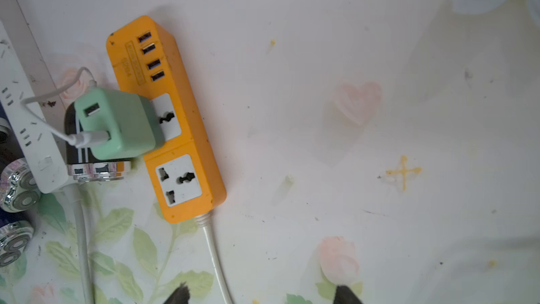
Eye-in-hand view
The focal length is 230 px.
sideways move needed to align with the teal adapter near [116, 111]?
With respect to the gripper tips, the lateral displacement of the teal adapter near [116, 111] is 9.7 cm to the left.

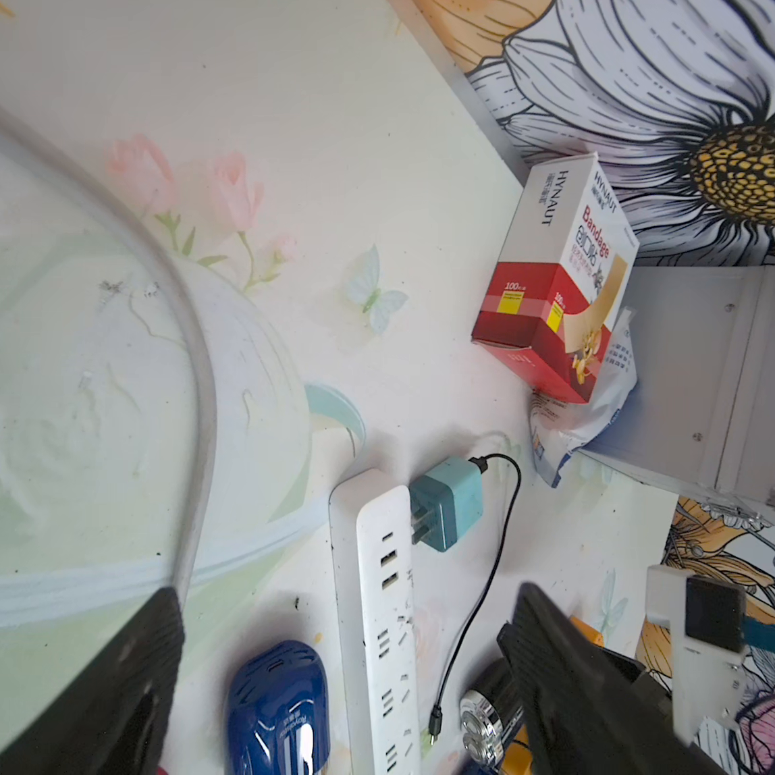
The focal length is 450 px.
sideways move needed to align with the white power strip near [368, 503]?
With respect to the gripper tips, the lateral displacement of the white power strip near [368, 503] is 0.9 cm to the right.

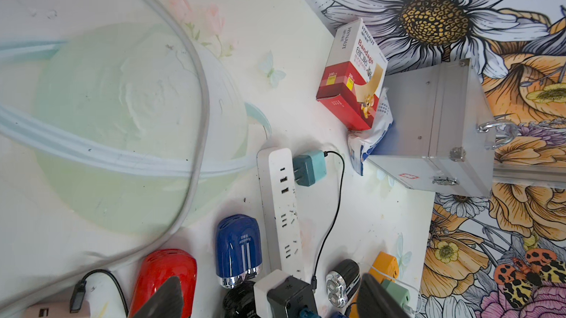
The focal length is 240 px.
sideways move needed to align with the bandage box near [349, 92]?
With respect to the gripper tips, the lateral displacement of the bandage box near [349, 92] is 11.6 cm to the right.

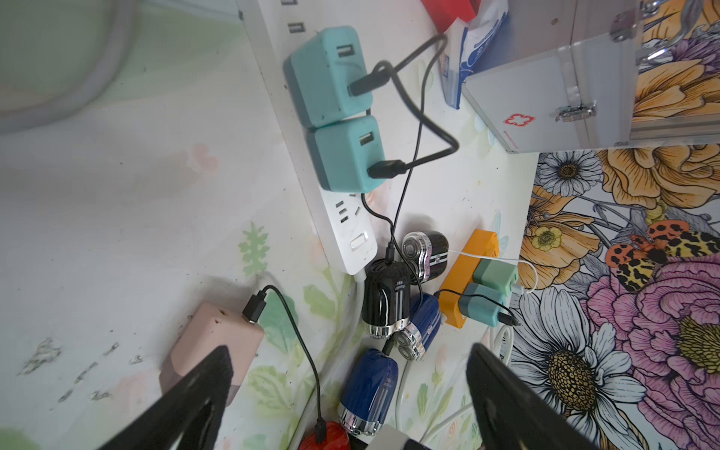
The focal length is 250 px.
sideways move needed to align with the white power strip near [276, 24]?
With respect to the gripper tips, the lateral displacement of the white power strip near [276, 24] is 4.6 cm to the left.

